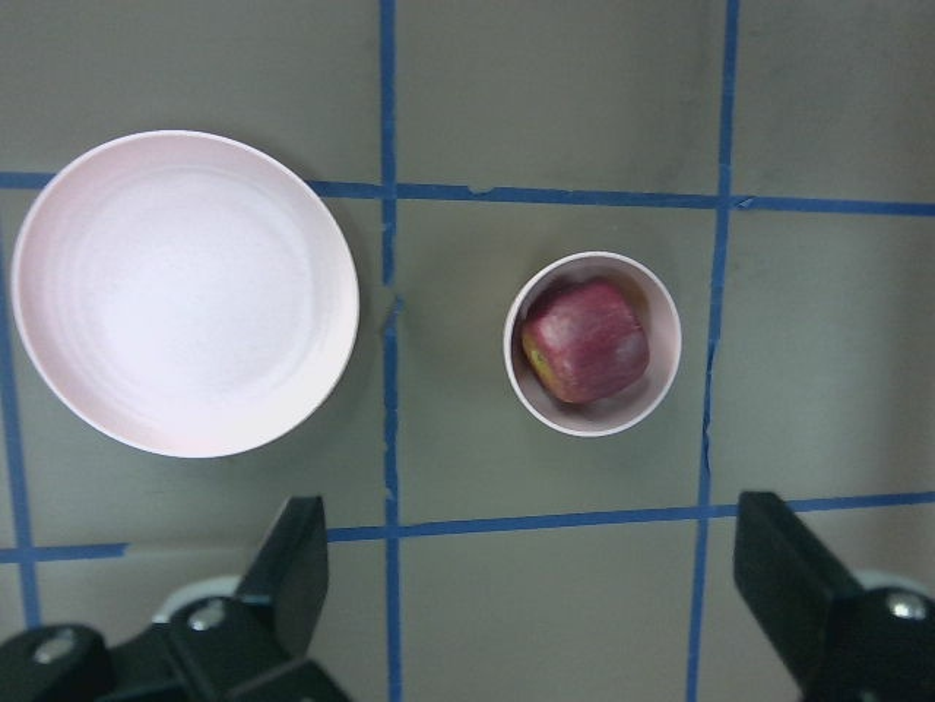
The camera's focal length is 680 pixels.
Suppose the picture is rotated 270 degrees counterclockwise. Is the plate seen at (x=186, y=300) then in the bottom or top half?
Top
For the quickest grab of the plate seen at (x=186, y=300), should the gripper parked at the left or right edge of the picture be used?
Left
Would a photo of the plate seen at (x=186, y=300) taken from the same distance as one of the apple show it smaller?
No
